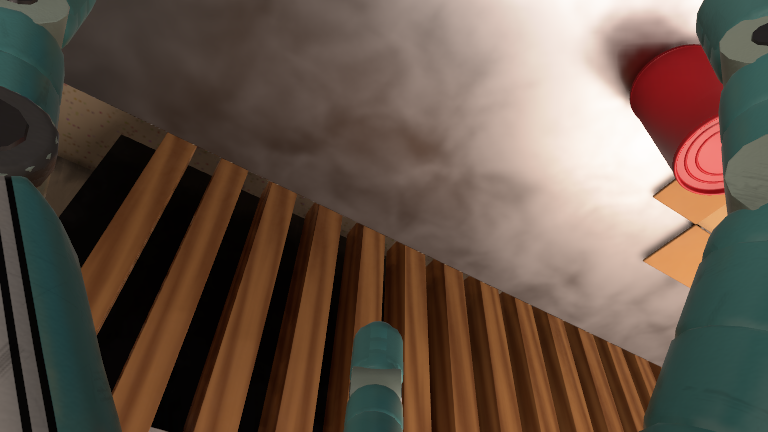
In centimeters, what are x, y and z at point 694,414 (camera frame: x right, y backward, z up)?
(3.2, -5.2, -2.0)

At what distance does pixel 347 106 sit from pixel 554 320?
1.383m

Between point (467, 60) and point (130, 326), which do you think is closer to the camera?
point (467, 60)

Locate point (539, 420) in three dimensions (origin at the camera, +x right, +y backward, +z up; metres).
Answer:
(0.387, -1.275, -0.509)

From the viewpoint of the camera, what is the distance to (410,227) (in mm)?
499

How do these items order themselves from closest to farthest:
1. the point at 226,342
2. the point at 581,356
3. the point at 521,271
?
the point at 521,271, the point at 226,342, the point at 581,356

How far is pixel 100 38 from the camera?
381 mm

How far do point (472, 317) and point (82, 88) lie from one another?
4.063 ft

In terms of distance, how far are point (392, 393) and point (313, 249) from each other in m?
1.077

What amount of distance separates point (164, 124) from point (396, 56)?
203 millimetres

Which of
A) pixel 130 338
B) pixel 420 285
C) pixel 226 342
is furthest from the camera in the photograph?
pixel 420 285

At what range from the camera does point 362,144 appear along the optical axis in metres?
0.436

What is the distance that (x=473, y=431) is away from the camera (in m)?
1.135

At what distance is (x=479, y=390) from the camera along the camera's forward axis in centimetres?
130.9

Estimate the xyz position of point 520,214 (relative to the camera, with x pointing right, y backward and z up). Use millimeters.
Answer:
(129, -483, 1)

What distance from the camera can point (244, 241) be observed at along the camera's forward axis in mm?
1333

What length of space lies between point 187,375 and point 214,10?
0.860m

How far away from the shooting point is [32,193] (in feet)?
0.210

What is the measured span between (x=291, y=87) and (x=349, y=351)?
2.634 feet

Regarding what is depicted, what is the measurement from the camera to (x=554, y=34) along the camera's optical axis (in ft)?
1.204

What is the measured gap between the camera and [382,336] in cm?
18.0

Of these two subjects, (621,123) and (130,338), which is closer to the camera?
(621,123)

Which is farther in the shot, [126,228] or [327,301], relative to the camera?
[327,301]
